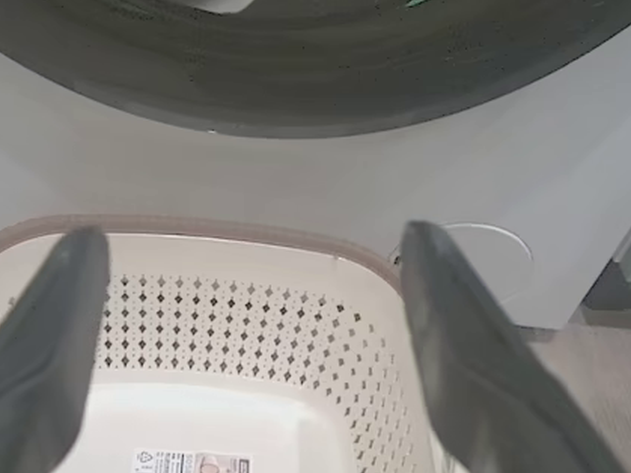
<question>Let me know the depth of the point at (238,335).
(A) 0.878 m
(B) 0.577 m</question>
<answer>(B) 0.577 m</answer>
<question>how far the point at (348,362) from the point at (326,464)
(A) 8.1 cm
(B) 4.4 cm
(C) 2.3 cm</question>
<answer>(A) 8.1 cm</answer>
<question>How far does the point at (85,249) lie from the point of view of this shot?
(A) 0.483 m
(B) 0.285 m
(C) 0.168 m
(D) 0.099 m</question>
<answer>(D) 0.099 m</answer>
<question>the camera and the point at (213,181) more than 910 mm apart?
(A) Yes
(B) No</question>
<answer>(B) No</answer>
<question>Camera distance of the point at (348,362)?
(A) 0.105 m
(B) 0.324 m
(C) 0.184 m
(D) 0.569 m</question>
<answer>(D) 0.569 m</answer>
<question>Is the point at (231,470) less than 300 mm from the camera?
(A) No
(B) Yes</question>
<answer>(A) No</answer>
